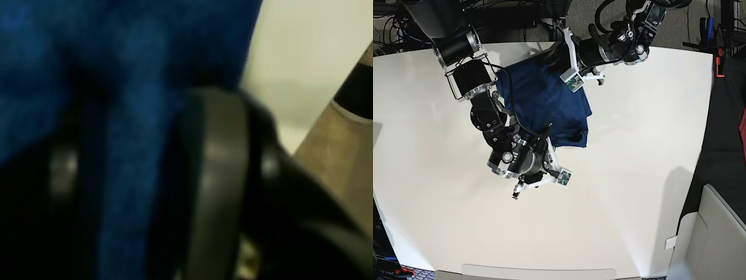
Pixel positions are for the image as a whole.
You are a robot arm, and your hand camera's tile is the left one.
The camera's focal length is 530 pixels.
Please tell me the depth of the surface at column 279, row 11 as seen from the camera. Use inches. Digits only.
6.8

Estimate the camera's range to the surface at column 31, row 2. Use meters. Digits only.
0.132

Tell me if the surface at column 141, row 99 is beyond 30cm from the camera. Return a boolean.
false

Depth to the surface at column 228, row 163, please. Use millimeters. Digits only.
90

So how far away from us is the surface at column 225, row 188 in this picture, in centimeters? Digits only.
9.0

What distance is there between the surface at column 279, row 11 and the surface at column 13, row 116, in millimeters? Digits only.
91

